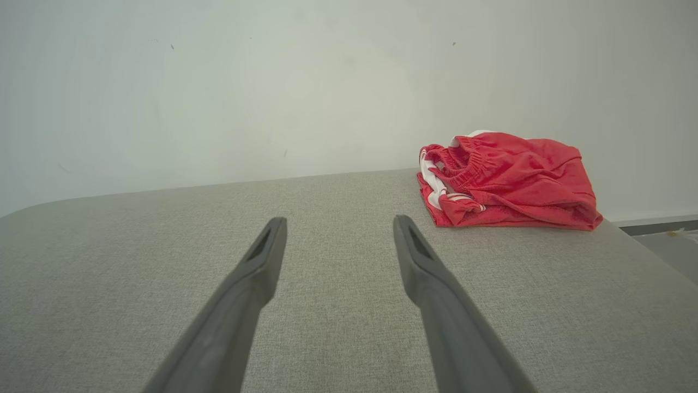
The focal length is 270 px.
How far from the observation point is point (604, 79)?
596 millimetres

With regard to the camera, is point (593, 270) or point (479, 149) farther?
point (479, 149)

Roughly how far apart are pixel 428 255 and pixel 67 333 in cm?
32.3

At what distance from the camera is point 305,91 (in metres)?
0.600

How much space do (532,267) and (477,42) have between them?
517 millimetres

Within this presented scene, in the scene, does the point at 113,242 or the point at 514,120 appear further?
the point at 514,120

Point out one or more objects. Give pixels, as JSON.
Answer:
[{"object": "gathered elastic waistband", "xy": [463, 163]}]

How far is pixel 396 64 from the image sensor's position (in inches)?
22.73

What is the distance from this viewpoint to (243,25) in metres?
0.539

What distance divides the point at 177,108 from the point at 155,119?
64 mm

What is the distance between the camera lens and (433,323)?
0.237 feet

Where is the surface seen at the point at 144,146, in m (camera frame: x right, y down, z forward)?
(-0.504, -0.175, 0.648)

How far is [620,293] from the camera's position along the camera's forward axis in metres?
0.240

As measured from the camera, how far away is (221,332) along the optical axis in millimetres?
62

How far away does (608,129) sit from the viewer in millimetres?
650

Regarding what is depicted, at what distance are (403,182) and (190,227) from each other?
1.071 feet

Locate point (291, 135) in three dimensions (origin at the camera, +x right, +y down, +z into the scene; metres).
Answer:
(-0.140, -0.198, 0.645)

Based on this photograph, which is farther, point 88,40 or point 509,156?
point 88,40
